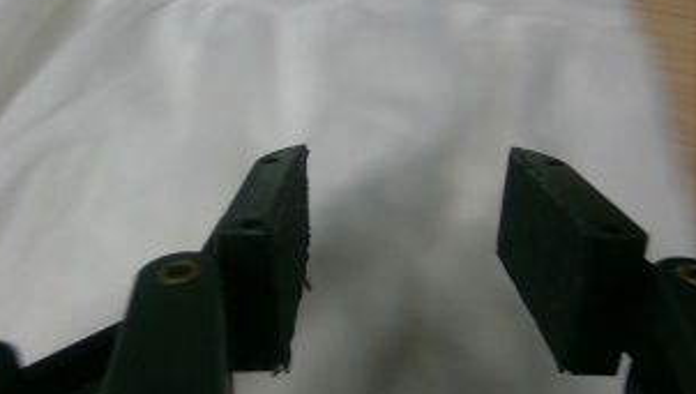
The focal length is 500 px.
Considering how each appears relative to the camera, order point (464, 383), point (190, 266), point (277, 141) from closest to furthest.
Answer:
point (190, 266) < point (464, 383) < point (277, 141)

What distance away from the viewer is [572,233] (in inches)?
2.92

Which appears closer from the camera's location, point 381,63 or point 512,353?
point 512,353

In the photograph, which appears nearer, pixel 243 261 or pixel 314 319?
pixel 243 261

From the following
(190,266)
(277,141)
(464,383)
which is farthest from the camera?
(277,141)

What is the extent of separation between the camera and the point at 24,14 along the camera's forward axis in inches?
7.99

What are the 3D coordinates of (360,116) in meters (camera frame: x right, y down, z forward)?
(0.004, -0.027, 0.168)

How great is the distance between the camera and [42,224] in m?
0.154

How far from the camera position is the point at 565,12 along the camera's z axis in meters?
0.190

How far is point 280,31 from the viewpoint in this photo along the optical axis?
0.192 metres

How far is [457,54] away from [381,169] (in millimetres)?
58

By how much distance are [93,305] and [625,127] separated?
17.2 cm

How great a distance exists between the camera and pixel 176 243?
149 mm

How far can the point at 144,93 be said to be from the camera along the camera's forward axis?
7.01 inches

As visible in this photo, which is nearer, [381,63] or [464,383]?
[464,383]

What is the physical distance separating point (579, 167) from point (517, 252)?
0.075 meters

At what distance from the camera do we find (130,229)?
0.500ft

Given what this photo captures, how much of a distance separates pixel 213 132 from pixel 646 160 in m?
0.140

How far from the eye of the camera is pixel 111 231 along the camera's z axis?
5.99 inches

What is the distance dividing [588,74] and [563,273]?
0.122 meters

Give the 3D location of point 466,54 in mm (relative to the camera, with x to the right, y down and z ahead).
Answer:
(44, -53, 181)

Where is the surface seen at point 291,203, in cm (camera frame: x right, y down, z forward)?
(-1.0, 0.1, 8.8)

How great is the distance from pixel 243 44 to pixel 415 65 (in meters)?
0.066
